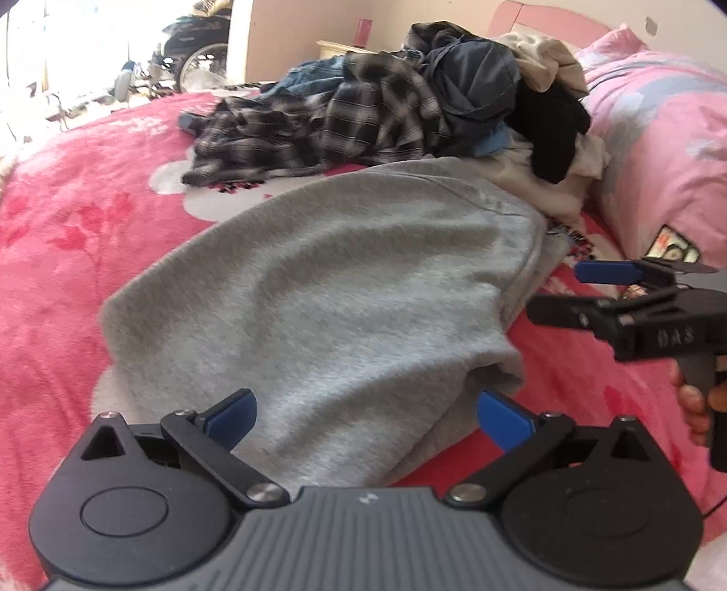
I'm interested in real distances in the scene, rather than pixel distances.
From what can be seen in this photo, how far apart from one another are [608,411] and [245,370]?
0.33 metres

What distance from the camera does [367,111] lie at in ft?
1.57

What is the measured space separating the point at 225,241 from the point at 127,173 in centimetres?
29.9

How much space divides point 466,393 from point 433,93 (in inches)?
18.76

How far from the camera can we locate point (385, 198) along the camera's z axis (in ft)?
1.15

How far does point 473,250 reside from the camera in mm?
328

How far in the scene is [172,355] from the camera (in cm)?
20.0

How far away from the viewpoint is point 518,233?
35.3 centimetres

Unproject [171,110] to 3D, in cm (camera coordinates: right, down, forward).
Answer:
(-40.7, -39.8, 56.8)

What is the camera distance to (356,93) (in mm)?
476

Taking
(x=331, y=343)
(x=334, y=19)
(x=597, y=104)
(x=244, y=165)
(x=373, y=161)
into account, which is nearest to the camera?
(x=331, y=343)

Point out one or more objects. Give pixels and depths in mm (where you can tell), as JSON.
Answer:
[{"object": "checked shirt", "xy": [364, 115], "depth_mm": 479}, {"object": "folded grey garment", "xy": [327, 292], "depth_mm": 260}, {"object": "bed cover", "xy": [64, 255]}]

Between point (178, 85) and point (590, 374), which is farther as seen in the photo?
point (178, 85)

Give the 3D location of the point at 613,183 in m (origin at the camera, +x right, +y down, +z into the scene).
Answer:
(0.447, -0.206, 0.470)

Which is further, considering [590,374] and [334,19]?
[334,19]

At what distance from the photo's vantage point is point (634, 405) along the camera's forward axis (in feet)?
0.87

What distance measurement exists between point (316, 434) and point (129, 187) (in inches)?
16.27

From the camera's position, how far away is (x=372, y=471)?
0.15 m
